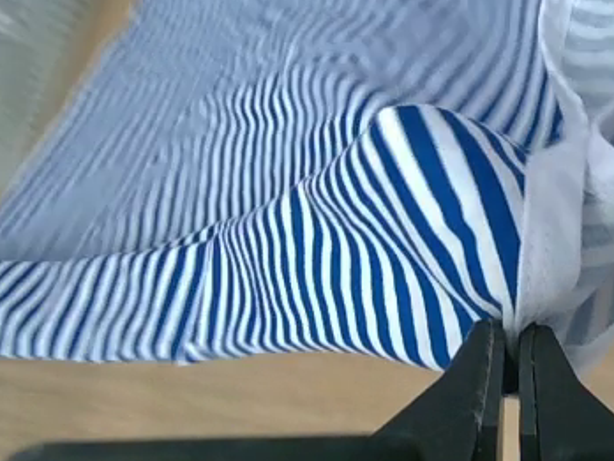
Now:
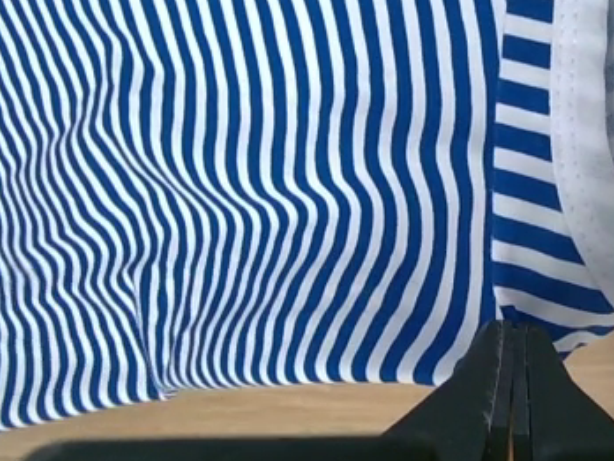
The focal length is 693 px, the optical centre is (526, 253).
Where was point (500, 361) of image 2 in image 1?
on the gripper
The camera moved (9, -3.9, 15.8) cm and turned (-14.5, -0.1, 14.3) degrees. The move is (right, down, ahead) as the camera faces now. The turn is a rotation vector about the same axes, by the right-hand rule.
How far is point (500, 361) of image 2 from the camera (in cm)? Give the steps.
In image 1: it moves with the camera, so can't triangulate
Estimated depth: about 11.6 cm
